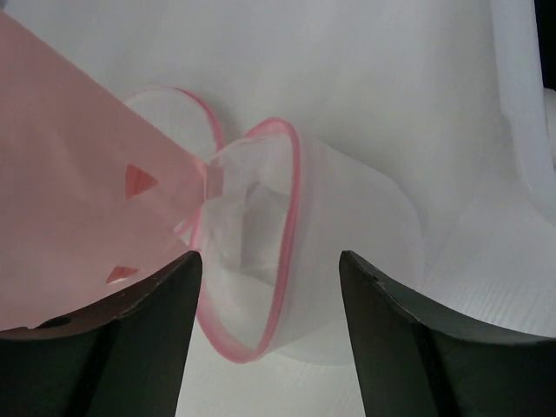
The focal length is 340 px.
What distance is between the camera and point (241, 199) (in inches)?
10.79

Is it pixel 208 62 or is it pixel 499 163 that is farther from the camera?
pixel 208 62

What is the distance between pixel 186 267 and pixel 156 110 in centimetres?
28.1

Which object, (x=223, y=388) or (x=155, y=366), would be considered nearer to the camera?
(x=155, y=366)

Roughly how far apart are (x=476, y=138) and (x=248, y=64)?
210 mm

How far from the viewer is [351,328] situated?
13.0 cm

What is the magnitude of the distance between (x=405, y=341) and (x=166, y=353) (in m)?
0.069

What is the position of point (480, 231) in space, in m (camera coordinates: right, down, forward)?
(0.148, 0.015, 0.247)

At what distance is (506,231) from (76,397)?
0.271 meters

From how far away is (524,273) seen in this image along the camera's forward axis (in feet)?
0.772

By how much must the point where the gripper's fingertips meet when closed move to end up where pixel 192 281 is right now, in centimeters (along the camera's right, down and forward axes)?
(-2.9, 0.7, -1.7)

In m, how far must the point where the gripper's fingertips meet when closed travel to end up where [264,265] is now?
0.138

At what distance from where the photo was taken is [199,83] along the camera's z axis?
13.49 inches

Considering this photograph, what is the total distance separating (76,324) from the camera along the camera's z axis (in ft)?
0.234

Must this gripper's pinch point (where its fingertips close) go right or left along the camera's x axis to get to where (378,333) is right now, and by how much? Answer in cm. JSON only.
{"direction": "right", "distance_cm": 3.2}

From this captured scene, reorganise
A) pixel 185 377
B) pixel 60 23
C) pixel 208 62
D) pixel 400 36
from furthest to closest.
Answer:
pixel 60 23 → pixel 208 62 → pixel 185 377 → pixel 400 36

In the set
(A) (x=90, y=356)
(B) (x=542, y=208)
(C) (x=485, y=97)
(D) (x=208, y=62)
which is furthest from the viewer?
(D) (x=208, y=62)

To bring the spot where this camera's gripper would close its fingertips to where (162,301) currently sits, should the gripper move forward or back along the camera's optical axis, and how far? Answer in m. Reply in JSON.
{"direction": "back", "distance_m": 0.051}

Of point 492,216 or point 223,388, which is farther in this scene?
point 223,388

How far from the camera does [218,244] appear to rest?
0.286m

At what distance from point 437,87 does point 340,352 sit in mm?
222

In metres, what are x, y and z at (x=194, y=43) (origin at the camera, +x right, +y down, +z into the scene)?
(-0.087, -0.175, 0.350)

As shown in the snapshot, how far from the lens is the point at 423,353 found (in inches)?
2.68

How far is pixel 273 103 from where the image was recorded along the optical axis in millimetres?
313

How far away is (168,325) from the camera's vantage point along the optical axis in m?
0.103

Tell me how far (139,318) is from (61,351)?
0.099 ft

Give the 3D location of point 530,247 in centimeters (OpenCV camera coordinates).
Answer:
(17.7, 2.5, 23.6)
